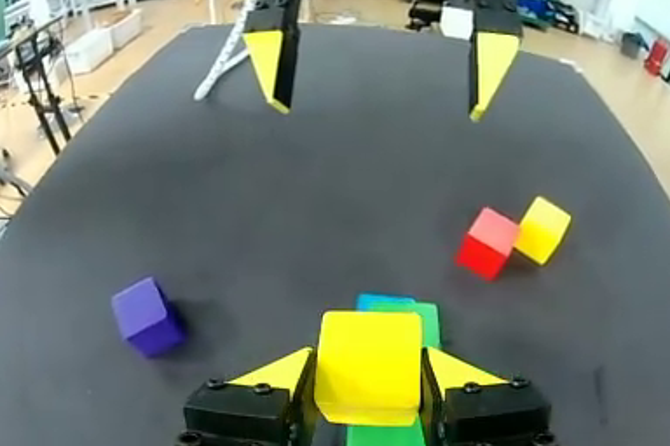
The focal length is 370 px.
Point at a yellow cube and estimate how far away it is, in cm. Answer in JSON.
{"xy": [367, 354], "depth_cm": 9.7}
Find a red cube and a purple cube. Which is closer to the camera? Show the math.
Red cube: pixel (487, 244), depth: about 22.5 cm
Purple cube: pixel (150, 328), depth: about 16.1 cm
Depths: 16.1 < 22.5
Answer: purple cube
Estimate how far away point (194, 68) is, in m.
0.401
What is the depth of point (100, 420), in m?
0.141
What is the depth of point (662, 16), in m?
2.916
